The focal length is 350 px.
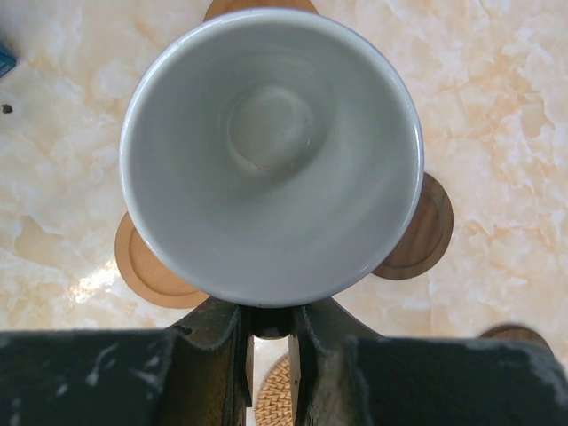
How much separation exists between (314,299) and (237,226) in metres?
0.034

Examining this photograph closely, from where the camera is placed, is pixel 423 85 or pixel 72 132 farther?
pixel 423 85

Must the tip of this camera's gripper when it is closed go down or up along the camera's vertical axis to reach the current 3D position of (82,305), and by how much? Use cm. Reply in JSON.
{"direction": "down", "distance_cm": 4.6}

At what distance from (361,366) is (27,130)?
0.286 meters

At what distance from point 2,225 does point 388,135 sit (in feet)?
0.894

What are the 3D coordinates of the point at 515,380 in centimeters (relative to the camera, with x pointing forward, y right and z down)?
(3.2, 2.1, 1.5)

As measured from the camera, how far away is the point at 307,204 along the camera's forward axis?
4.47 inches

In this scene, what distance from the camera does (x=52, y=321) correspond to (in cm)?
25.1

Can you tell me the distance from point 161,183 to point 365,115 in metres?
0.058

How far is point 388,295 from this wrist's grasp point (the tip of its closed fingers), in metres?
0.168

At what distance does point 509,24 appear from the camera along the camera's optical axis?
0.278m

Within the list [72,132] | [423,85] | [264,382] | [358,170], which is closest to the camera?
[264,382]

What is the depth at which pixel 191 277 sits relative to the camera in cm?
8.3

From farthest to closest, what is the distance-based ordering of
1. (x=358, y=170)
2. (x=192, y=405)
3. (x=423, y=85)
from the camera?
(x=423, y=85) > (x=358, y=170) > (x=192, y=405)

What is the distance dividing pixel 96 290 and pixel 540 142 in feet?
1.232

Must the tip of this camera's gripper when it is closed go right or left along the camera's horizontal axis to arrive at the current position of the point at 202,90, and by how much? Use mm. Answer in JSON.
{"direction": "left", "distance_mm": 19}

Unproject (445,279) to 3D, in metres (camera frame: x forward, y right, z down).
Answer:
(0.290, 0.136, 0.053)

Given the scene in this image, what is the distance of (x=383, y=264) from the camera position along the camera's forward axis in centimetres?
27.6

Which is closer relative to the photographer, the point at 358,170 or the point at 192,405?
the point at 192,405

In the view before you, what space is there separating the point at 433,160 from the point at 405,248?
0.075 meters

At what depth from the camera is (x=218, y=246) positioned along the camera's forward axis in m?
0.096

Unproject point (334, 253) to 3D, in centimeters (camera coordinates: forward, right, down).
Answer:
(9.4, 1.3, 1.0)

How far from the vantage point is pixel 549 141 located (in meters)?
0.292

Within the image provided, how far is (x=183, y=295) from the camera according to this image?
257 mm

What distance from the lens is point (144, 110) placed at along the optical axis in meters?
0.077

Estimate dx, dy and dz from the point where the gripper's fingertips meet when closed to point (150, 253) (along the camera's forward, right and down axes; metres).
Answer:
(0.102, -0.093, 0.007)
